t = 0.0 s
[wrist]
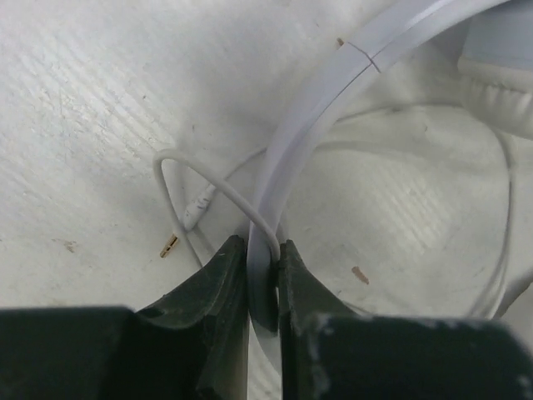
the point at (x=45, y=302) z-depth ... 6.2 inches
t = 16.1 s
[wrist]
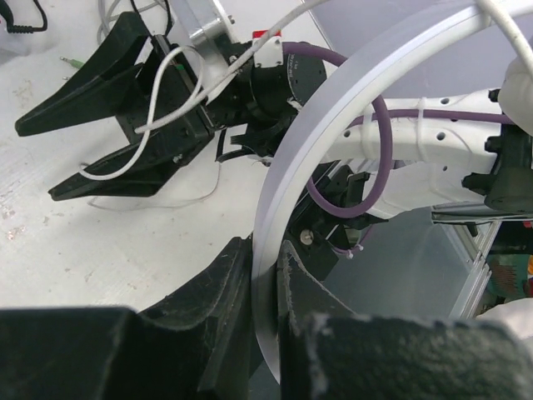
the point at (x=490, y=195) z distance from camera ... 13.3 inches
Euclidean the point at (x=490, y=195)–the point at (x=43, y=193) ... 20.1 inches
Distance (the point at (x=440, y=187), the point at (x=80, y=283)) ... 18.4 inches
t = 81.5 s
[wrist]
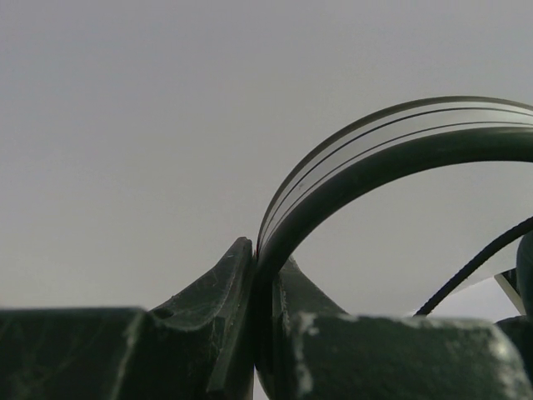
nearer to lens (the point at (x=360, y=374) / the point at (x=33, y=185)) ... The point at (x=360, y=374)
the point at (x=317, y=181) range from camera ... 3.9 inches
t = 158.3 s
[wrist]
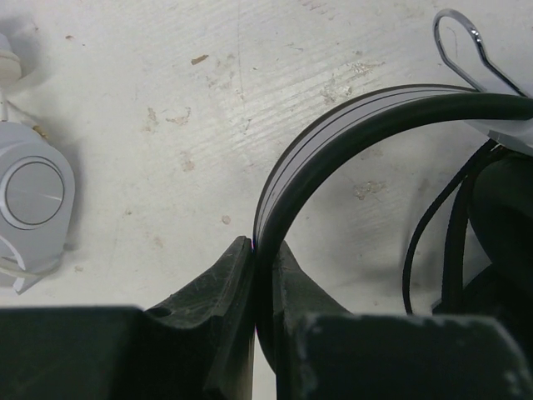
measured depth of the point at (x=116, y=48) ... 9.8 inches
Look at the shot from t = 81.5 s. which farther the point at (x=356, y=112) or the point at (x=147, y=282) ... The point at (x=147, y=282)
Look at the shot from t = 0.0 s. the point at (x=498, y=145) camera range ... 5.5 inches
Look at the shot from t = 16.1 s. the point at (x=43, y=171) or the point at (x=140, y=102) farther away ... The point at (x=43, y=171)
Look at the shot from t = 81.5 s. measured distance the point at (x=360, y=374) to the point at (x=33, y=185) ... 23.1 inches
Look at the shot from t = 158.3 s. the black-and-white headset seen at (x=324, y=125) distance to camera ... 5.0 inches
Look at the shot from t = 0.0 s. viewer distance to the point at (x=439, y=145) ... 5.5 inches
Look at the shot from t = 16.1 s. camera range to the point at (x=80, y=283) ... 18.5 inches
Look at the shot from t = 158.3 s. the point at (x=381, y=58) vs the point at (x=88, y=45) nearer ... The point at (x=381, y=58)
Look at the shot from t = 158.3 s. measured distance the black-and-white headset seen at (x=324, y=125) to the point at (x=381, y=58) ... 4.7 inches
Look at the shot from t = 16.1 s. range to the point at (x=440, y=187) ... 16.4 inches
